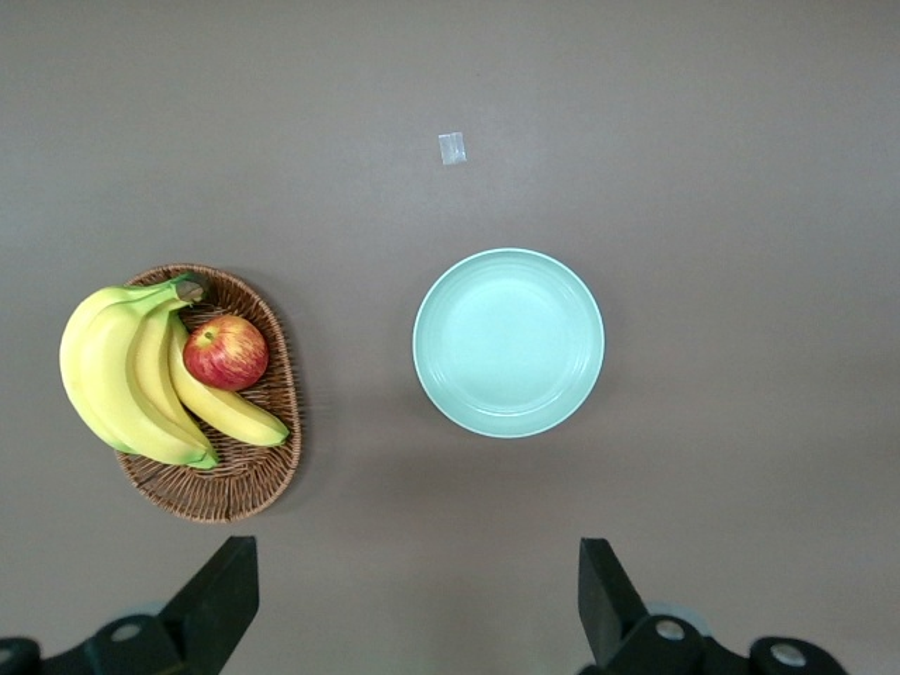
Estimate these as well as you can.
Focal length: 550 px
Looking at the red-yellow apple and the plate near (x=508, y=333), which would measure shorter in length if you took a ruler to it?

the red-yellow apple

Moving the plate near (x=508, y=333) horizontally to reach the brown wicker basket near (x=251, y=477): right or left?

left

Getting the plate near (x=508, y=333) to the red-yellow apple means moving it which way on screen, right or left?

left

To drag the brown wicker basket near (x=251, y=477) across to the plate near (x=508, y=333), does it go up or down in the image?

up

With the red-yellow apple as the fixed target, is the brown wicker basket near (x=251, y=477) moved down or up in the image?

up

